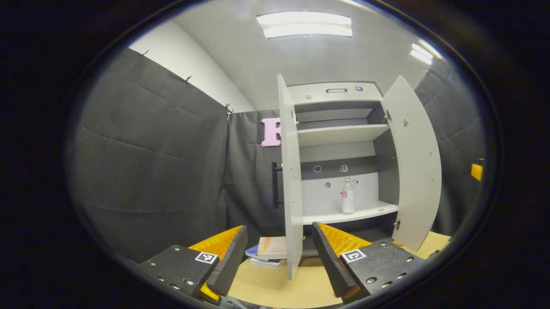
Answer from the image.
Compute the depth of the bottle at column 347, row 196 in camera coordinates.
62.2 cm
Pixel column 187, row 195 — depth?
79.0 cm
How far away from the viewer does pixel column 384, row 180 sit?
61.9 cm
